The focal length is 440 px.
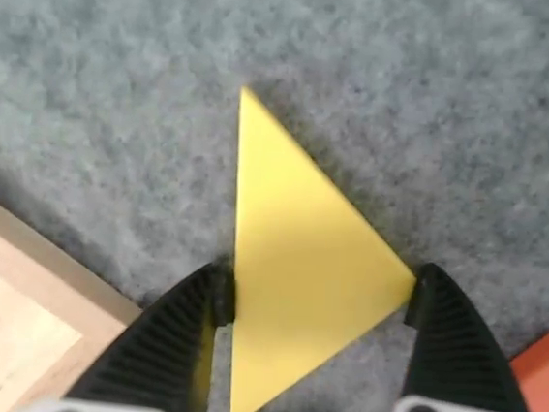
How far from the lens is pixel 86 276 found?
0.114 meters

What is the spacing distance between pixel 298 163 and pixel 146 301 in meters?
0.059

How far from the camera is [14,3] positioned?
0.093 metres

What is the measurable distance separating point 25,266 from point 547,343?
0.461 ft

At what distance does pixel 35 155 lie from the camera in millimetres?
107

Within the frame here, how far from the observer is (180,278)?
12.0 cm

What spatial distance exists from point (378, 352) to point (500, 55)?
87 millimetres

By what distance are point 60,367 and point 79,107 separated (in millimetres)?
71

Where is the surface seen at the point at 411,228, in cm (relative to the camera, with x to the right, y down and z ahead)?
(3.6, 0.6, 11.6)

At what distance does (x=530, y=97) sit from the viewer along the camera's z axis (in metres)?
0.103

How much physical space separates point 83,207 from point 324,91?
0.218 ft

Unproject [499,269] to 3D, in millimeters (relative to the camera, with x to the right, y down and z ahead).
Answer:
(62, 18, 122)

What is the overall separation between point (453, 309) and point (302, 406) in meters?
0.065

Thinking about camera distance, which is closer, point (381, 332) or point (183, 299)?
point (183, 299)

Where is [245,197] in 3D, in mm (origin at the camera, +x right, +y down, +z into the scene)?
(-7, -2, 103)

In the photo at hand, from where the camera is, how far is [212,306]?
107 mm

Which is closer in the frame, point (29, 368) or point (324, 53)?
point (324, 53)

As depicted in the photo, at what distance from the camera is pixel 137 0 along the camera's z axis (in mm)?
93

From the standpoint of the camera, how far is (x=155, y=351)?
0.089 metres

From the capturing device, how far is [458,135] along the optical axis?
106 mm
